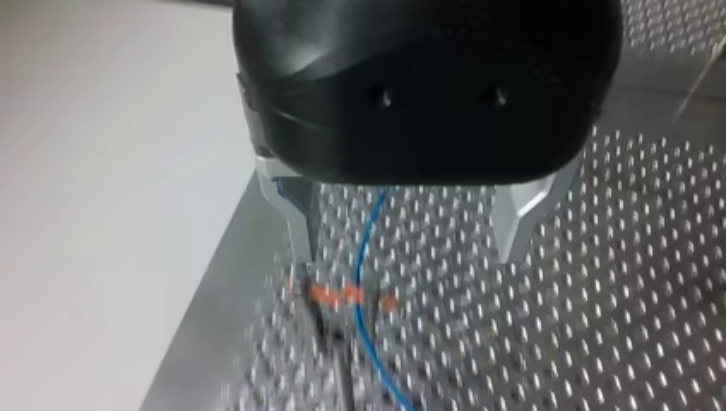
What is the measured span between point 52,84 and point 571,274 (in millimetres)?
546

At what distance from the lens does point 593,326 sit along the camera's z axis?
36.2 cm

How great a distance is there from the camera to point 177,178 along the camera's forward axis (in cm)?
46.0

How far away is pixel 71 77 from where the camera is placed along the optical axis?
561 mm

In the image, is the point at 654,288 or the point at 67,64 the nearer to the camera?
the point at 654,288

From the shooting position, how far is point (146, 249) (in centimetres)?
41.7

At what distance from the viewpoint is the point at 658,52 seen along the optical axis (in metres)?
0.538

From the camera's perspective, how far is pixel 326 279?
38.7cm

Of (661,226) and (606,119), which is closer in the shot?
(661,226)

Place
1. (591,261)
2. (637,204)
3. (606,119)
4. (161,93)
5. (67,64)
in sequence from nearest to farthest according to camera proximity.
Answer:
(591,261), (637,204), (606,119), (161,93), (67,64)

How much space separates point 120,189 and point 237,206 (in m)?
0.113

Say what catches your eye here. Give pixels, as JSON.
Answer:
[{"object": "blue cable", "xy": [360, 259]}]

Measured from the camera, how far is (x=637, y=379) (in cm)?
34.1

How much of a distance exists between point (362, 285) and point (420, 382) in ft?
0.268

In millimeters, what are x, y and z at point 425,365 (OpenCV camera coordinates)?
(39, 99, 348)

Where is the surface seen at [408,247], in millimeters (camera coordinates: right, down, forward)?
(32, 24, 403)

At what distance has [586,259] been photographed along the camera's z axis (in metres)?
0.394

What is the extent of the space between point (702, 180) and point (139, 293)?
464 millimetres
